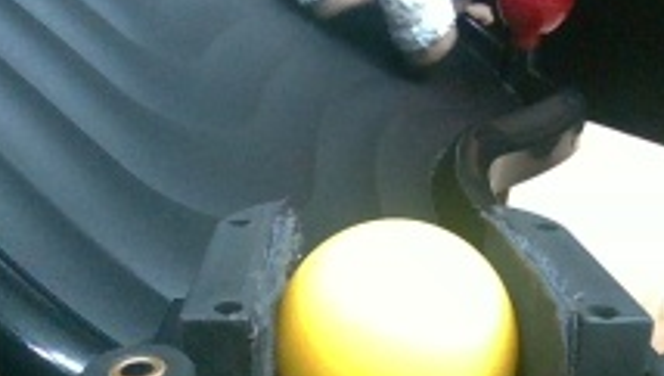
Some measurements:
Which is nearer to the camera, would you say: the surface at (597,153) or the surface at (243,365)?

the surface at (243,365)

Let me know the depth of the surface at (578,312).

Its depth is about 0.074 metres.

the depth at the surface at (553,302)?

Looks like 0.078 metres.

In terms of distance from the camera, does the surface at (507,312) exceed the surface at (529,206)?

No

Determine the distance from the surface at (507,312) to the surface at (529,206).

They're about 0.360 metres apart.

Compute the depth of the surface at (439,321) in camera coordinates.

Estimated at 0.082 metres.

